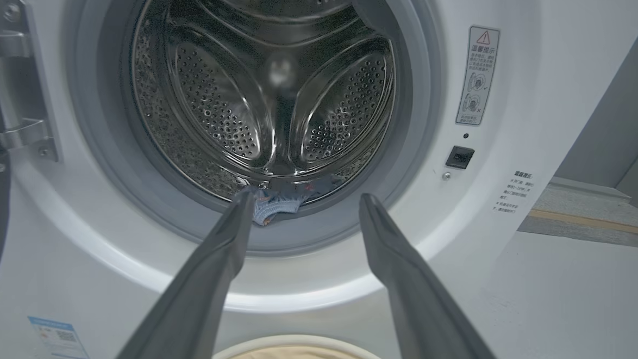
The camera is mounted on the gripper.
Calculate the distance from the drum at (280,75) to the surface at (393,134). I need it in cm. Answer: ~37.0 cm
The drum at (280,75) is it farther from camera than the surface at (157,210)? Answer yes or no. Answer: Yes
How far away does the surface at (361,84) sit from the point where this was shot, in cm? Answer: ~57.3 cm
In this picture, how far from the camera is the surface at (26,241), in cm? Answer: ~28.2 cm
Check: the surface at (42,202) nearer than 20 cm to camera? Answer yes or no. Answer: No
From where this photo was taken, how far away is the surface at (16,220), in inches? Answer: ~10.4 in
